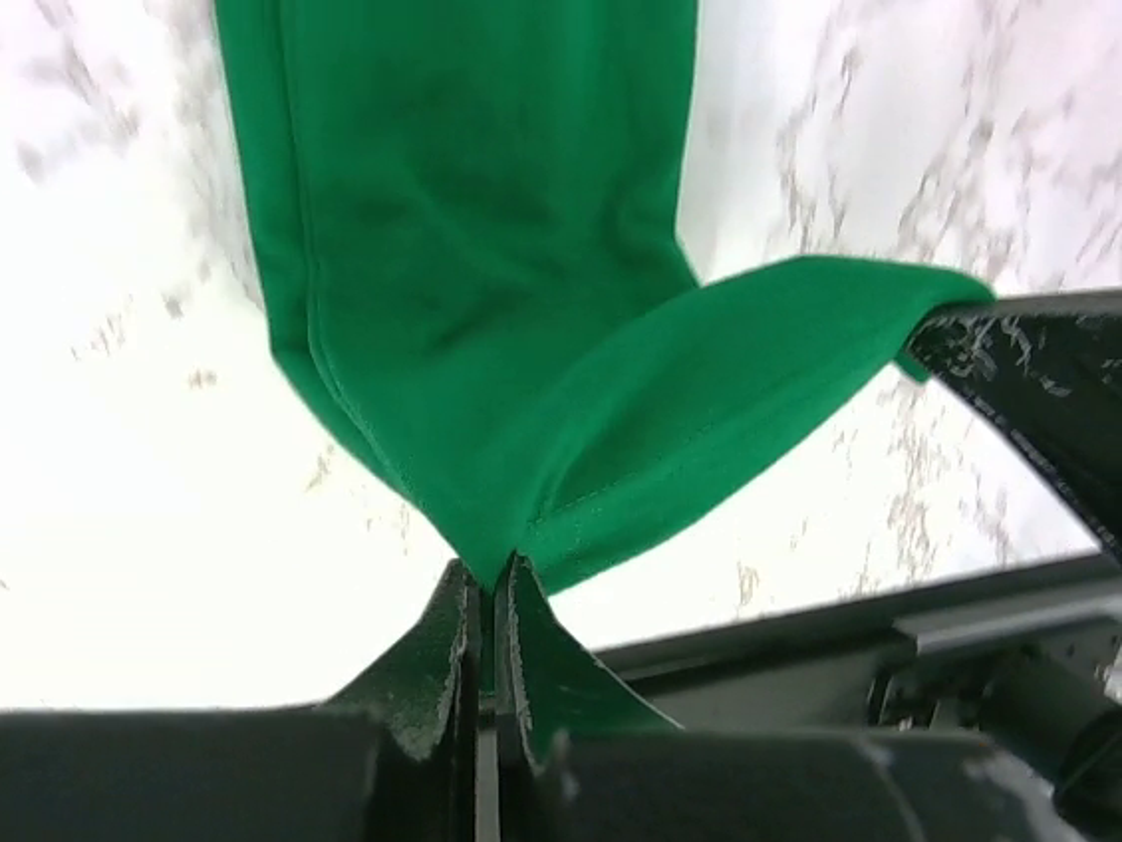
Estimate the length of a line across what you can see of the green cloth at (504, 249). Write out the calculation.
Real span ≈ 18.4 cm
Endpoints: (329, 427), (692, 58)
Span in pixels = sqrt((692 - 329)^2 + (427 - 58)^2) = 518 px
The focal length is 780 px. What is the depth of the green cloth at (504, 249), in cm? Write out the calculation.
Depth = focal length * real span / span in pixels = 780 * 18.4 / 518 = 27.7 cm
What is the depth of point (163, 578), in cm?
28.2
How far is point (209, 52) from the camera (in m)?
0.23
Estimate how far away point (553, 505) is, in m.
0.15
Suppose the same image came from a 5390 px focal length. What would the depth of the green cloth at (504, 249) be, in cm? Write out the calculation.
Depth = focal length * real span / span in pixels = 5390 * 18.4 / 518 = 191.5 cm
